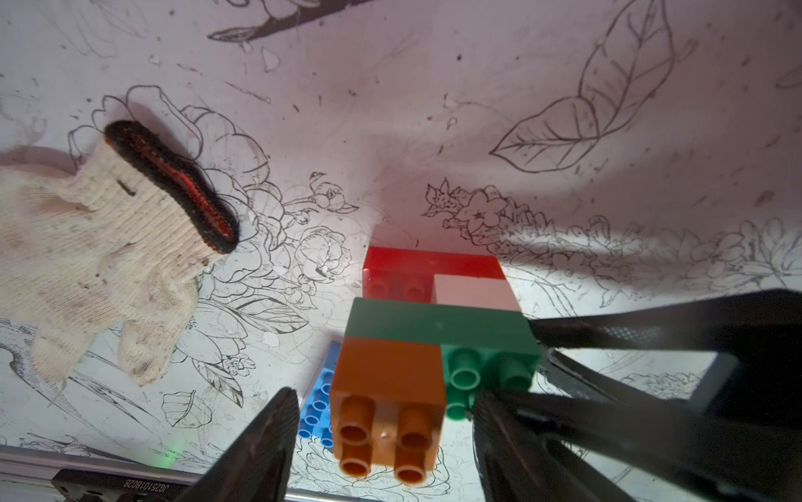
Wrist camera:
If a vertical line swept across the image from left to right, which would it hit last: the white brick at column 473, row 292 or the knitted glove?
The white brick
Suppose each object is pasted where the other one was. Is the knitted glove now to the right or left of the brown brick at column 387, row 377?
Right
